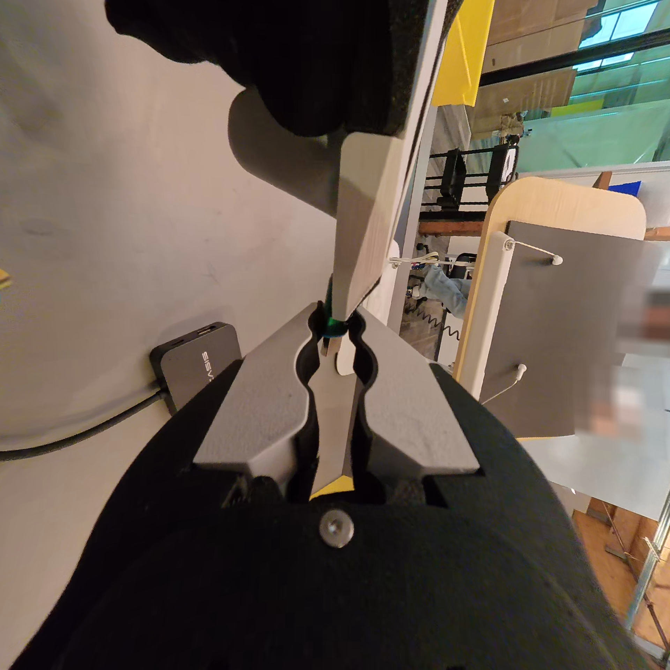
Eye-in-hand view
Prompt: which is nearer, the pale table located at (109,217) or the flat dark grey switch box located at (197,362)
Answer in a sentence.
Response: It looks like the pale table is nearer.

Prompt: Give an estimate of the distance between the flat dark grey switch box located at (197,362) and the pale table located at (109,217). (Unit: mm) A rough figure will do. Tell me briefly.
Response: Somewhere around 100 millimetres.

Prompt: Pixel (99,73) and pixel (247,188): which one is nearer to the camera? Answer in a sentence.
Response: Pixel (99,73) is the nearer one.

Prompt: Which one is deeper in the image, pixel (526,335) or pixel (124,144)? Tell me briefly.
Response: Probably pixel (526,335).

Prompt: Measure how far pixel (64,331) and pixel (526,335) are from each other. (Unit: mm) A rough figure will do. Tell me briefly.
Response: About 444 millimetres apart.

